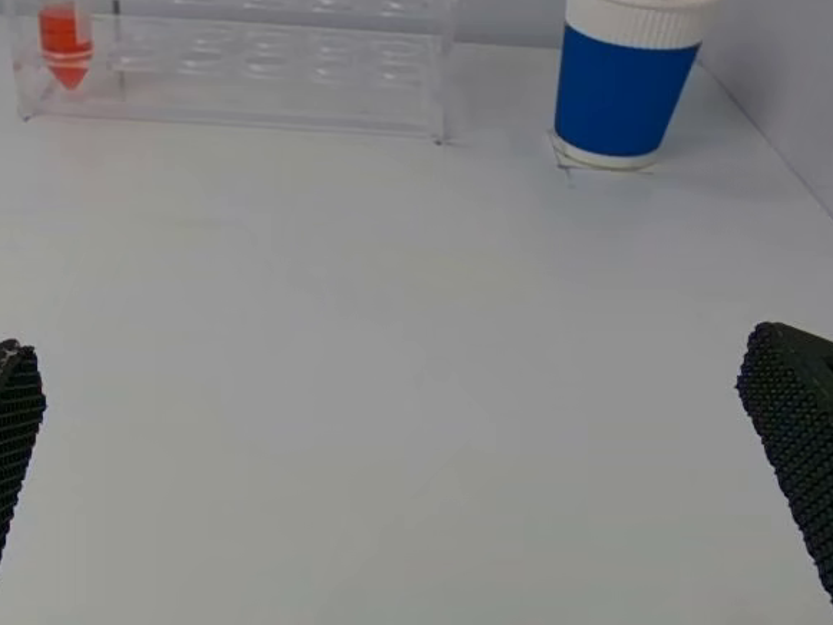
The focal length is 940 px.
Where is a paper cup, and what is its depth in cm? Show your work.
Location: (634, 35)
Opposite edges: (561, 59), (687, 71)
Apparent size = sqrt((687 - 561)^2 + (71 - 59)^2) = 127 px
Actual size ≈ 6.2 cm
Depth = focal length * actual size / apparent size = 940 * 6.2 / 127 = 45.9 cm
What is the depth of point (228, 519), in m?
0.289
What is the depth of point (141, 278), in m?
0.392
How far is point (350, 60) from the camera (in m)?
0.563
